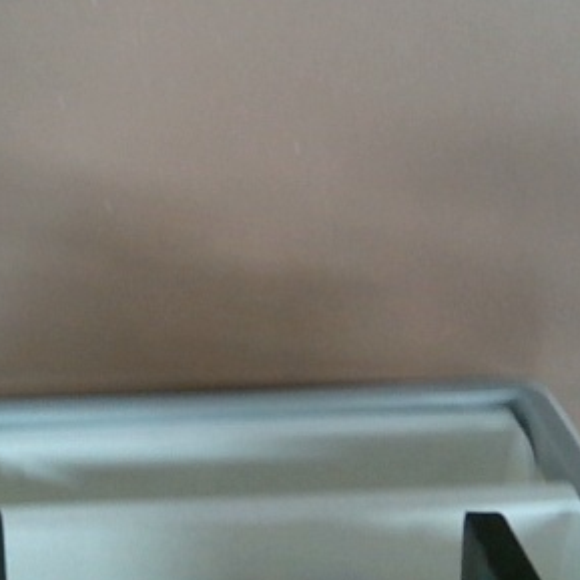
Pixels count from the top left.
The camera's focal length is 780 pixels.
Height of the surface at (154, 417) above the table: 1.5 cm
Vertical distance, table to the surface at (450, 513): 9.0 cm
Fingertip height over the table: 18.0 cm
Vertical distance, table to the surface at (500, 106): 0.0 cm
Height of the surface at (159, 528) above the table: 9.0 cm
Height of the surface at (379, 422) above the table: 1.9 cm
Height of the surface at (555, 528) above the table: 9.3 cm
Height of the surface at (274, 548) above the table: 8.9 cm
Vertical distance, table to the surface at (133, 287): 0.0 cm
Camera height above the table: 30.3 cm
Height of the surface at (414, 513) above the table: 9.0 cm
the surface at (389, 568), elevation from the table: 8.8 cm
